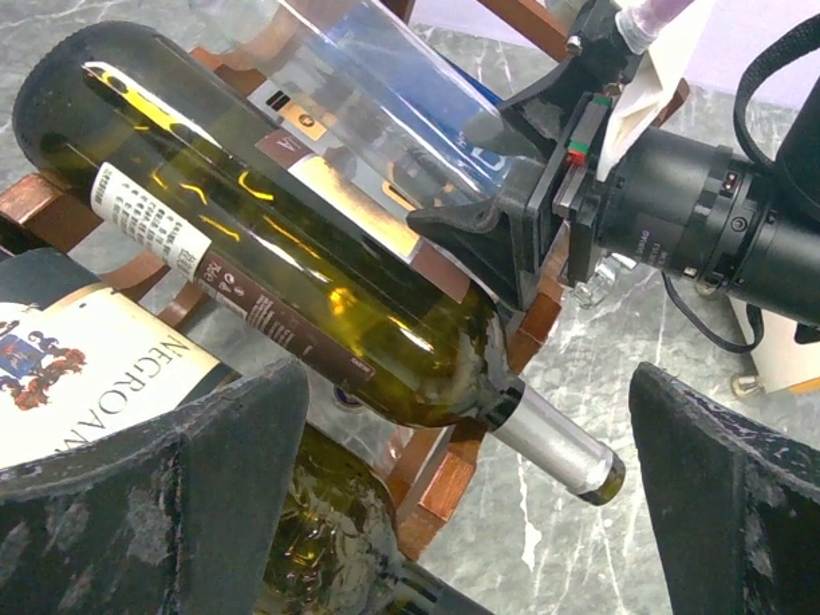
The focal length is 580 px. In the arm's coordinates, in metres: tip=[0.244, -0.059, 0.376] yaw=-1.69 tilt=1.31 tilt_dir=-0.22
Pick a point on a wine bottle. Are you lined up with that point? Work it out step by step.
Wine bottle: pixel (138, 131)
Going straight down, the gripper lands at: (309, 485)
Error right in the image ≈ -0.103 m
Error up in the image ≈ 0.088 m
Image right, in the arm's axes = (cos(yaw), sin(yaw)) = (cos(-1.69), sin(-1.69)) = (-0.119, -0.993)
Image up, in the arm's axes = (-sin(yaw), cos(yaw)) = (0.993, -0.119)
Move = error right × image right + error up × image up = -0.103 × (-0.119, -0.993) + 0.088 × (0.993, -0.119) = (0.100, 0.092) m
New position = tip + move = (0.244, -0.059) + (0.100, 0.092) = (0.344, 0.033) m
Distance to move = √(0.100² + 0.092²) = 0.136 m
Lined up (within 0.02 m)? 0.136 ≥ 0.02, so no
